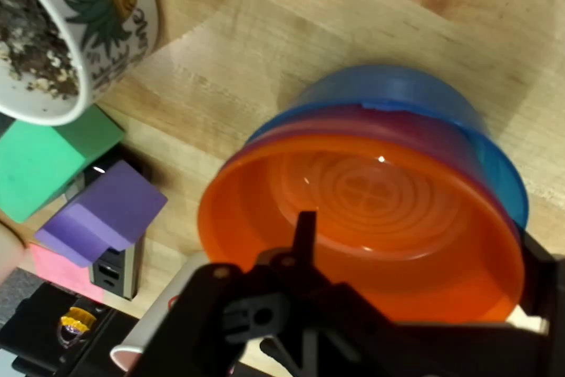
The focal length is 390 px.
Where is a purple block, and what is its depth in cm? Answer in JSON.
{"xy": [102, 222], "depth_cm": 21.8}
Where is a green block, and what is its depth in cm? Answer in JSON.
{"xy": [46, 153], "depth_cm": 21.2}
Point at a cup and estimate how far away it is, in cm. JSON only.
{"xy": [107, 28], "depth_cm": 15.0}
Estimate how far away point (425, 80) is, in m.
0.16
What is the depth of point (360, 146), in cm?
11.8
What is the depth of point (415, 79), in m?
0.15
